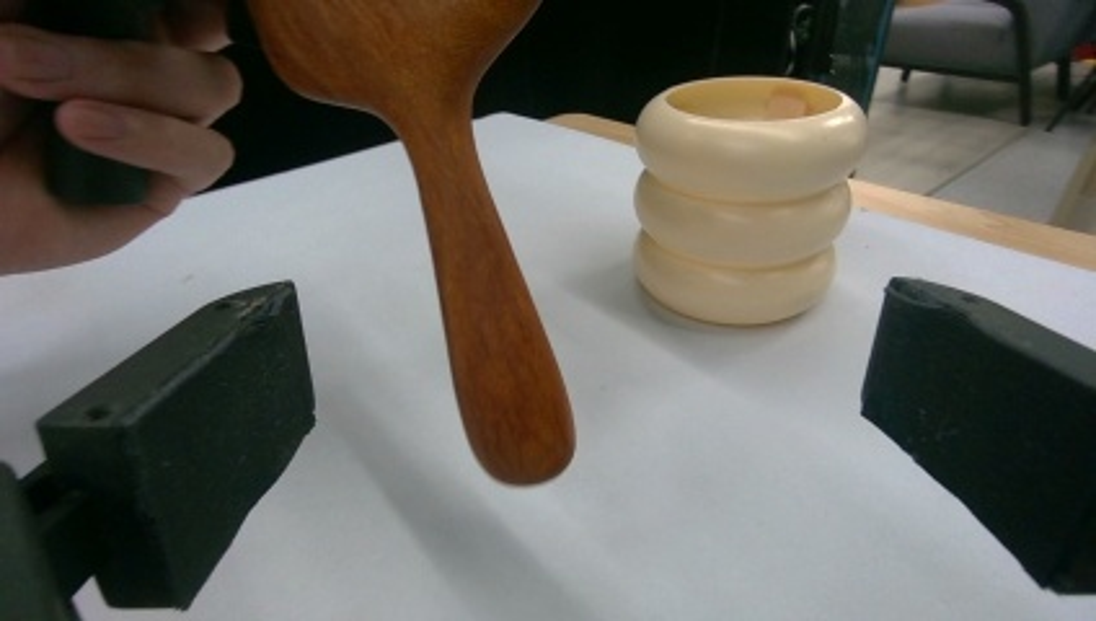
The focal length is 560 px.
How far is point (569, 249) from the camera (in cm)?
35.6
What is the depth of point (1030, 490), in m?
0.067
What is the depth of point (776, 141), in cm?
22.6
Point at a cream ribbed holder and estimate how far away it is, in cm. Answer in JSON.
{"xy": [750, 143], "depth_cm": 22.6}
